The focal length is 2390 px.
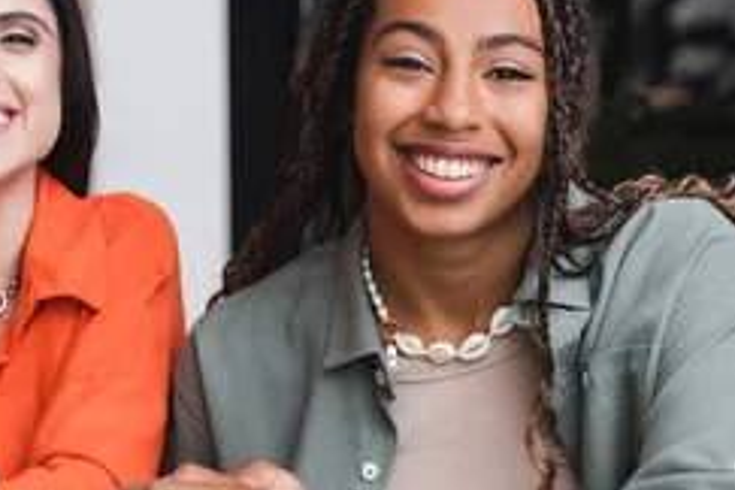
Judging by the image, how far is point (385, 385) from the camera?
2.27 meters

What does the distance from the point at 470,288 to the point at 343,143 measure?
8.9 inches

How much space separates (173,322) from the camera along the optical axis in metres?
2.53

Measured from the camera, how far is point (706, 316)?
84.9 inches

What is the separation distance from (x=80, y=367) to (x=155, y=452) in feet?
0.37

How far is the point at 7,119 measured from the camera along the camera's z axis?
7.81ft

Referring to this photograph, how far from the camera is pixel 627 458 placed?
219cm

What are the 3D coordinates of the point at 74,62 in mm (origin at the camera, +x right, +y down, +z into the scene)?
(-308, -192, 2499)

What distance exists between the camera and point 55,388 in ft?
7.77

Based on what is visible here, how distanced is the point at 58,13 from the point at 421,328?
0.53 metres

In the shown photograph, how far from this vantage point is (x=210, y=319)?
2406 millimetres

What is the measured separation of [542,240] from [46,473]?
51cm

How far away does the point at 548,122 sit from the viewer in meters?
2.26

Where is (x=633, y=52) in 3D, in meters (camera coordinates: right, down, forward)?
(0.78, -0.57, 7.10)

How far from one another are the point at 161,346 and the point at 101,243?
12 cm

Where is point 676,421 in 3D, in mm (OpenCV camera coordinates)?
(264, 151, 2079)

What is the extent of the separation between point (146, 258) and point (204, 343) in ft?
0.48

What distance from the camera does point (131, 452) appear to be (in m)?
2.32
